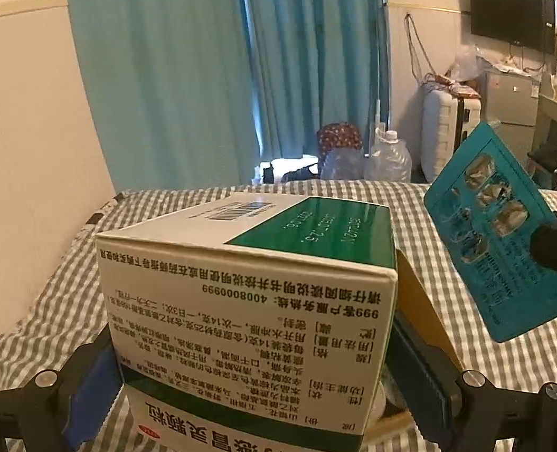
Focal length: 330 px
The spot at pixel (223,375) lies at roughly 0.086 meters from the camera.
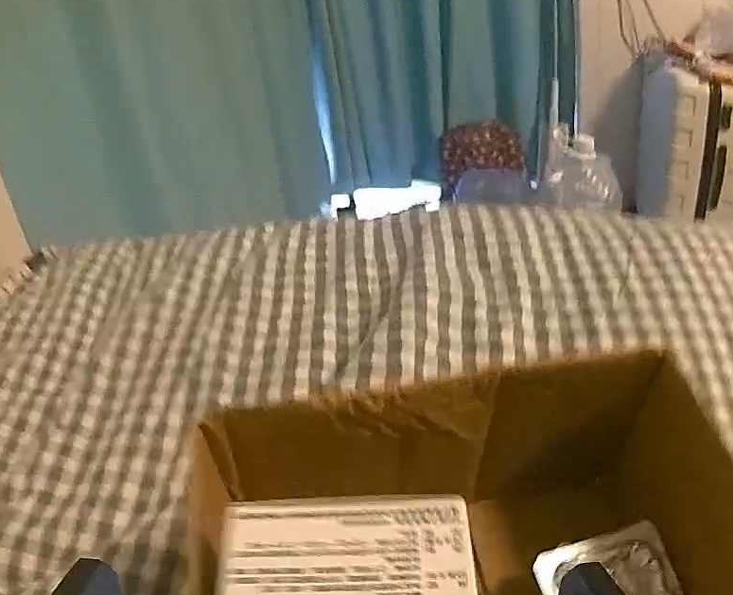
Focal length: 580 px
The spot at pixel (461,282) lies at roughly 0.440 meters from the camera.
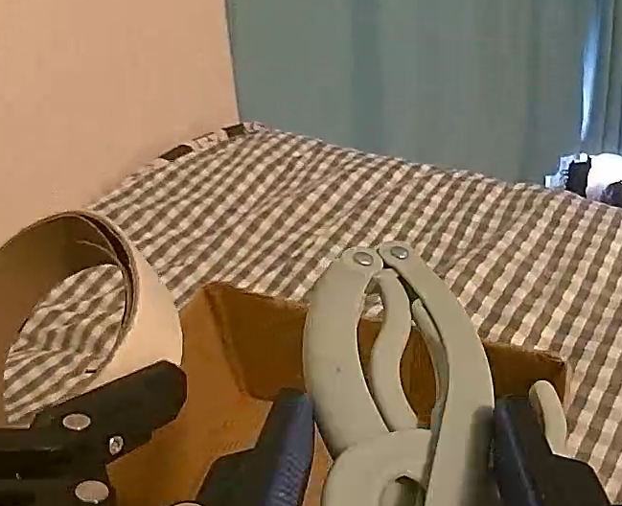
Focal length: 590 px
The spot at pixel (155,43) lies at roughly 0.704 meters from the camera.
